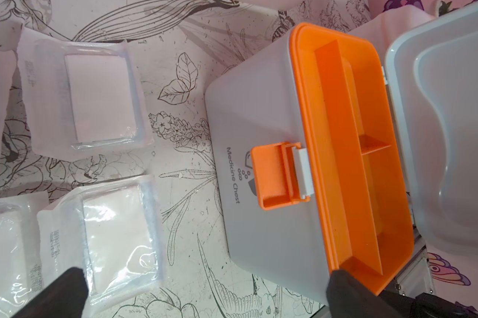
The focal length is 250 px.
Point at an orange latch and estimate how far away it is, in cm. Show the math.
Position in the image: (273, 158)
Edge pixels: (274, 144), (284, 205)
Span in the image = sqrt((284 - 274)^2 + (205 - 144)^2) = 62 px
True span: about 4.5 cm
Distance from the camera = focal length * true span / span in the image = 250 * 4.5 / 62 = 18.1 cm
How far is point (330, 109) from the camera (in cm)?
24.3
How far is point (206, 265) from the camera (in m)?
0.272
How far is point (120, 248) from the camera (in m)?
0.217
